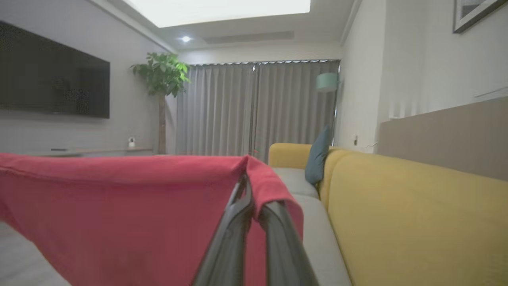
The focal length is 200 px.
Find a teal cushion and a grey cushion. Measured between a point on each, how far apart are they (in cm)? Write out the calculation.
Teal cushion: pixel (314, 168), depth ≈ 155.5 cm
Grey cushion: pixel (320, 241), depth ≈ 74.5 cm
Difference across the image ≈ 33.5 cm
Depth difference = 155.5 - 74.5 = 81.0 cm
Straight-line distance = √(difference across the image² + depth difference²) = √(33.5² + 81.0²) = 87.7 cm
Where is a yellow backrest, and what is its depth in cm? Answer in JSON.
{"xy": [418, 213], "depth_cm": 35.7}
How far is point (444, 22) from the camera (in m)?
1.10
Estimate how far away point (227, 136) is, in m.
3.74
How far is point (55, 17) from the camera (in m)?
1.86
